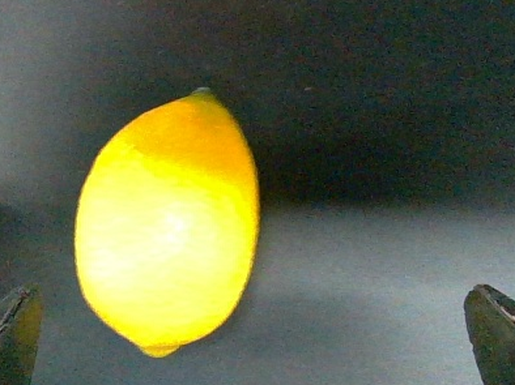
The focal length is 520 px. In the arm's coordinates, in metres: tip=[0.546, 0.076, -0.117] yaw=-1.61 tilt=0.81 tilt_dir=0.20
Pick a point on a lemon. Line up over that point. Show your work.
Lemon: at (167, 215)
Where the gripper would land: (291, 312)
Error right in the image: about -0.031 m
Error up in the image: about 0.027 m
Image right, in the arm's axes = (cos(yaw), sin(yaw)) = (cos(-1.61), sin(-1.61)) = (-0.039, -0.999)
Image up, in the arm's axes = (-sin(yaw), cos(yaw)) = (0.999, -0.039)
Move = error right * image right + error up * image up = -0.031 * (-0.039, -0.999) + 0.027 * (0.999, -0.039) = (0.028, 0.030) m
Goal = tip + move = (0.546, 0.076) + (0.028, 0.030) = (0.574, 0.106) m
Distance to move = sqrt(0.028^2 + 0.030^2) = 0.041 m
Already lined up (within 0.02 m)? 0.041 >= 0.02, so no
